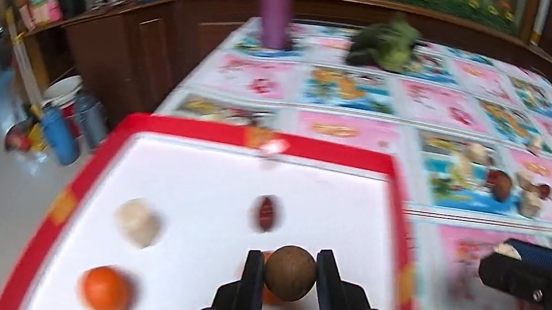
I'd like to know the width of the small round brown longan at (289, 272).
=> Somewhere near 1.9cm.
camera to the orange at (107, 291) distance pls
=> Looks like 14.1cm.
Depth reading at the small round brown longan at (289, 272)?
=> Maybe 10.6cm.
